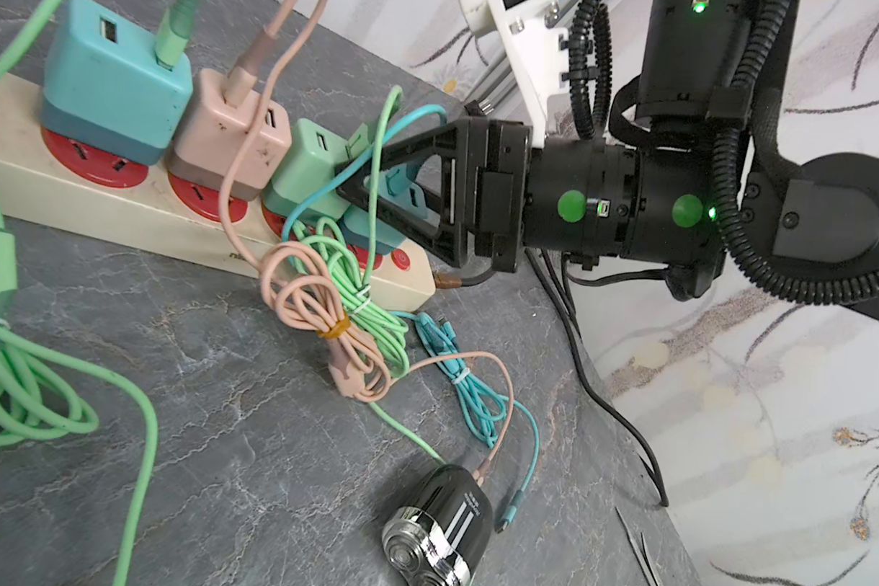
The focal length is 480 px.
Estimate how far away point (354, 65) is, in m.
0.479
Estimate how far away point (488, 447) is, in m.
0.377
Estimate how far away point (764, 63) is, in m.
0.206
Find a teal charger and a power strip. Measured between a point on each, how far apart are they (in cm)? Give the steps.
Teal charger: pixel (114, 97), depth: about 18.8 cm
Power strip: pixel (143, 217), depth: about 21.8 cm
Offset in the image plane: about 3.7 cm
Depth offset = 21.8 - 18.8 = 3.0 cm
Distance = sqrt(offset in the image plane^2 + depth offset^2) = sqrt(3.7^2 + 3.0^2) = 4.8 cm
